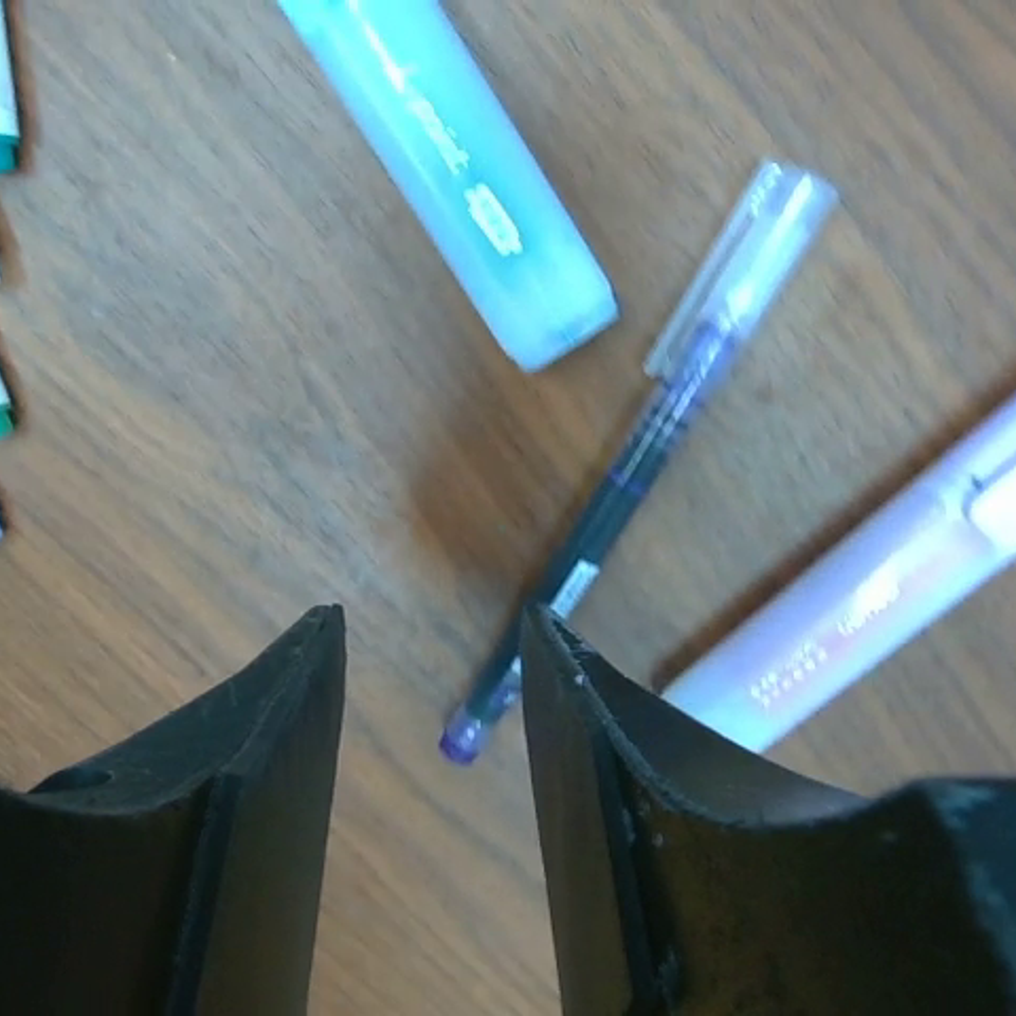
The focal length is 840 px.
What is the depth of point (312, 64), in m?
0.159
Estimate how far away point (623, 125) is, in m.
0.156
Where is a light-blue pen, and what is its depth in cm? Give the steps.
Pixel: (394, 58)
Edge pixels: (402, 191), (510, 121)
Size in pixels = √((510 - 402)² + (191 - 121)²) = 129 px
True size ≈ 2.3 cm
Distance from the camera = focal length · true size / size in pixels = 840 · 2.3 / 129 = 15.0 cm
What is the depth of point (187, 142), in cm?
16.6
